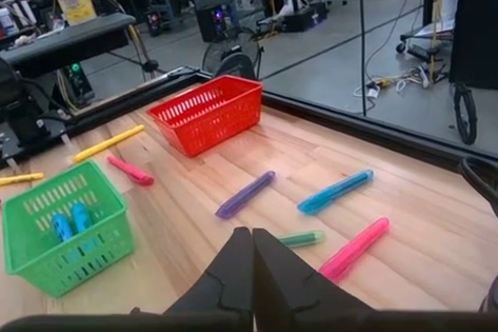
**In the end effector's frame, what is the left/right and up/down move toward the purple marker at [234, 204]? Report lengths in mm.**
6 to the right and 89 down

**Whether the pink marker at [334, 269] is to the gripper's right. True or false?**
True.

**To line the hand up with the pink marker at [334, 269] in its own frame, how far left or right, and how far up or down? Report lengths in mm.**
78 to the right and 95 down

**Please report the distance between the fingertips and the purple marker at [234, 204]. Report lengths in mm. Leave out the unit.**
250

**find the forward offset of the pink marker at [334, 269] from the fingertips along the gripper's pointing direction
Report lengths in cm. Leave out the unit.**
12.5

